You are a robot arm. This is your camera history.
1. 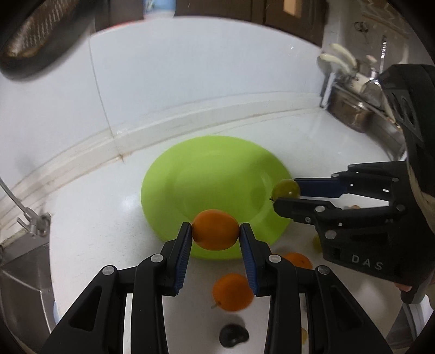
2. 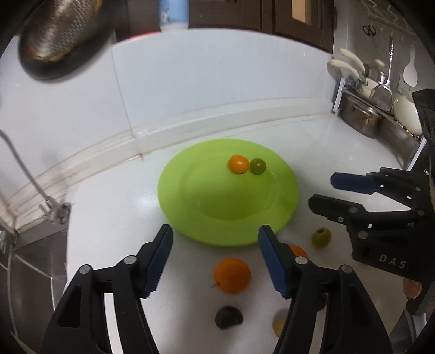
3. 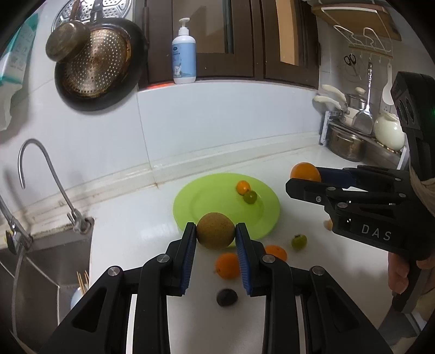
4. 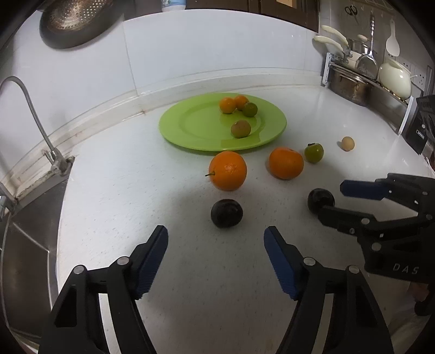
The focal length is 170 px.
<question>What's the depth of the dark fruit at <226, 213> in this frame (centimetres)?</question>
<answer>roughly 13.8 centimeters</answer>
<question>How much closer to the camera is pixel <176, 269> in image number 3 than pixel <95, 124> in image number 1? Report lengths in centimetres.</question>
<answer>15.9 centimeters</answer>
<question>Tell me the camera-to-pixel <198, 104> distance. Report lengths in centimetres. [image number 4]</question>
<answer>roughly 31.5 centimeters</answer>
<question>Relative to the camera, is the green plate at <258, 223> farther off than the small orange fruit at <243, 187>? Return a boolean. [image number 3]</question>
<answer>false</answer>
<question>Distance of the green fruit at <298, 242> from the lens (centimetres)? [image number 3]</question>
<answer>roughly 24.2 centimeters</answer>
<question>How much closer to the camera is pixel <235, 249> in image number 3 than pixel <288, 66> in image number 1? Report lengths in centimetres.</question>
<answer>8.4 centimeters</answer>
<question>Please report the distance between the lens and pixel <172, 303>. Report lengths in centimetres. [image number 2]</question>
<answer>roughly 15.0 centimeters</answer>
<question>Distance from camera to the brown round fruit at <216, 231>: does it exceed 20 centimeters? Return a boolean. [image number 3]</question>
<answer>false</answer>
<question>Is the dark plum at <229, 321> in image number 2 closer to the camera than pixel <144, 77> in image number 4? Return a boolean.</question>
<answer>true</answer>
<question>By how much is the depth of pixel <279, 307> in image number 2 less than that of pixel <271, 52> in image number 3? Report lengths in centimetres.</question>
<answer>28.1 centimeters</answer>
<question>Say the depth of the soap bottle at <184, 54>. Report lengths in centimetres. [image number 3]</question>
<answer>roughly 30.1 centimeters</answer>
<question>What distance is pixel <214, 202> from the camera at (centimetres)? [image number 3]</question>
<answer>roughly 36.1 centimeters</answer>
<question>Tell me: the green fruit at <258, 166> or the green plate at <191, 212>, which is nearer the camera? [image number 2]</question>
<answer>the green plate</answer>
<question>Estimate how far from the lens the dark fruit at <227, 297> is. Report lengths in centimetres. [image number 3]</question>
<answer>roughly 17.8 centimeters</answer>
